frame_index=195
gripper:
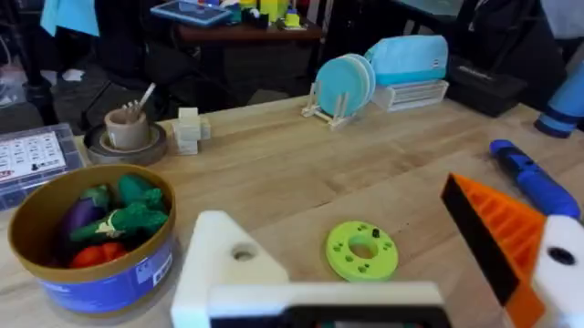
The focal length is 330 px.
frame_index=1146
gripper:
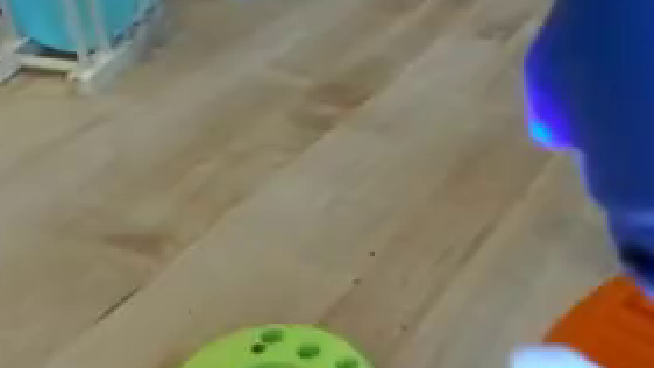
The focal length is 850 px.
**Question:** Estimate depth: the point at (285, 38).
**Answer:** 26.4 inches

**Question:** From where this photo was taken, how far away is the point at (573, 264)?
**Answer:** 17.0 inches

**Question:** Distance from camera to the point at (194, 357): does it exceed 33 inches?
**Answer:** no

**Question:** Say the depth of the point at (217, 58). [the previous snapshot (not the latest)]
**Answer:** 61.7 inches

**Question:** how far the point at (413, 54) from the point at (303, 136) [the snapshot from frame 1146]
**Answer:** 5.4 inches

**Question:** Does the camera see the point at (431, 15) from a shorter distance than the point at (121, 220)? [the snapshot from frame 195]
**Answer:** no

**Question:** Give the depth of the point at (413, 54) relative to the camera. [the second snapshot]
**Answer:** 25.2 inches

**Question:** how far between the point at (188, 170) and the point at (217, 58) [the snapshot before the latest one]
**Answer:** 46.4 inches

